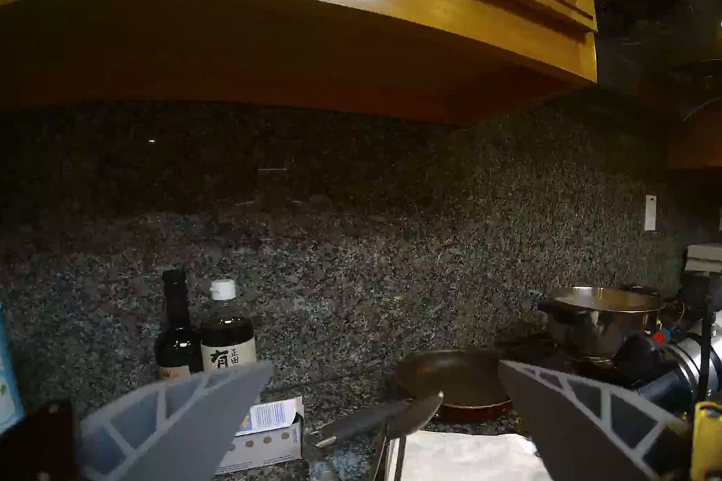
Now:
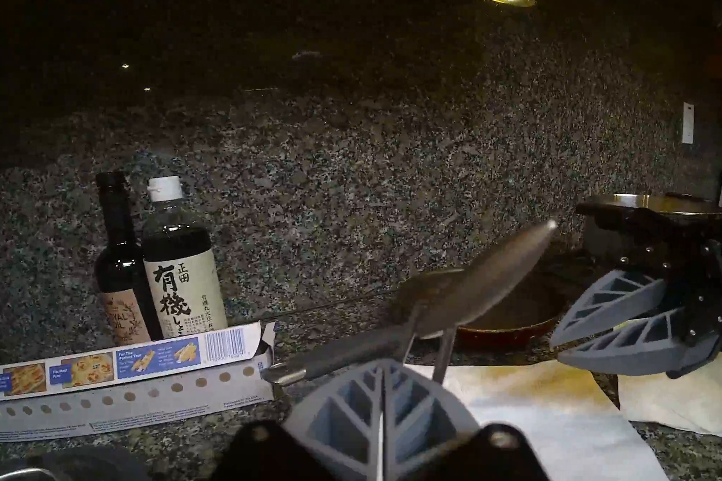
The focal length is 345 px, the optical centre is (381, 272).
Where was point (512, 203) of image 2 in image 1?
[490, 292]
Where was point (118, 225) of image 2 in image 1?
[178, 314]
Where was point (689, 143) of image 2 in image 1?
[652, 230]
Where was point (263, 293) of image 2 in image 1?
[284, 367]
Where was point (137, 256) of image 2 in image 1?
[193, 339]
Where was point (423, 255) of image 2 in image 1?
[415, 336]
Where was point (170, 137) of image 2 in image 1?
[220, 241]
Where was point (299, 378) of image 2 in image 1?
[330, 443]
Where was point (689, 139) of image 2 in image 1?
[651, 227]
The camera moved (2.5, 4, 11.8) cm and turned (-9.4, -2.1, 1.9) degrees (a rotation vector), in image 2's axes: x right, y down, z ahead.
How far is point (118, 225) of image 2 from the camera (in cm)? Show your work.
Same point in image 1: (178, 314)
Lens distortion: too large to triangulate
Depth ≈ 33.2 cm
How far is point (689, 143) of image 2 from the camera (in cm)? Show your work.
Same point in image 1: (652, 230)
Lens distortion: too large to triangulate
Depth ≈ 82.6 cm
